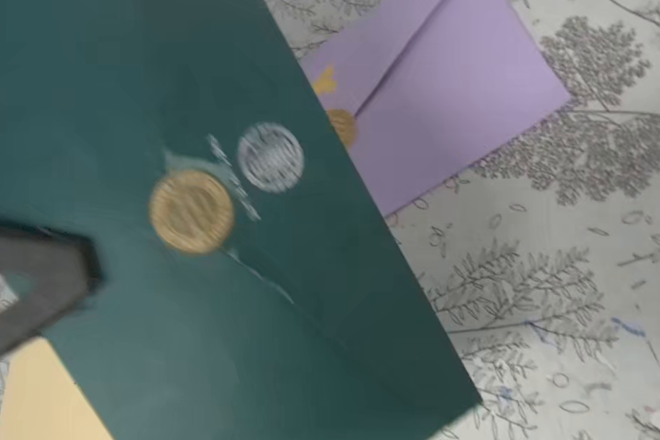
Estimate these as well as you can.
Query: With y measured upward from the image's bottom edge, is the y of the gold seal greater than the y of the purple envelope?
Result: no
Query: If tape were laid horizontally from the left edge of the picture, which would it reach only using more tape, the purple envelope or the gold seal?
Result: the purple envelope
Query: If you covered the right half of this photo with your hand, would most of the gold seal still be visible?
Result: yes
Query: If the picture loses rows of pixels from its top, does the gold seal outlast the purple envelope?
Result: yes
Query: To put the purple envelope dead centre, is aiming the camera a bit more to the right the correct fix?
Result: yes
